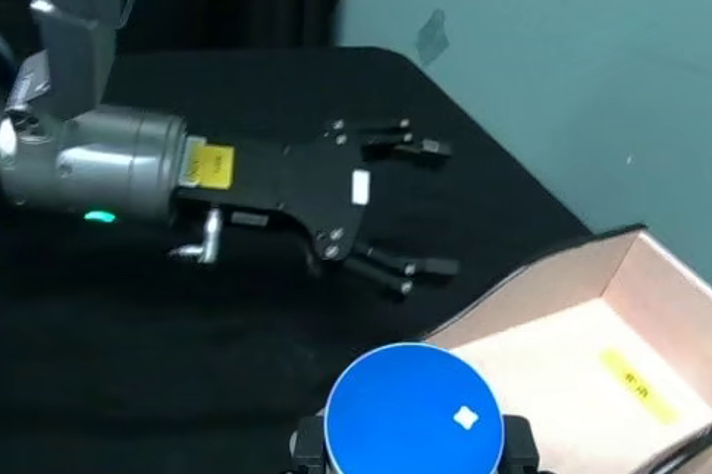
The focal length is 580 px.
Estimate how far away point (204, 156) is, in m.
0.293
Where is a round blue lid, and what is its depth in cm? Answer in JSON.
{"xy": [414, 429], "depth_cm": 15.2}
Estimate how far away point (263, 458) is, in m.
0.331
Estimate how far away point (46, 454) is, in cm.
31.2
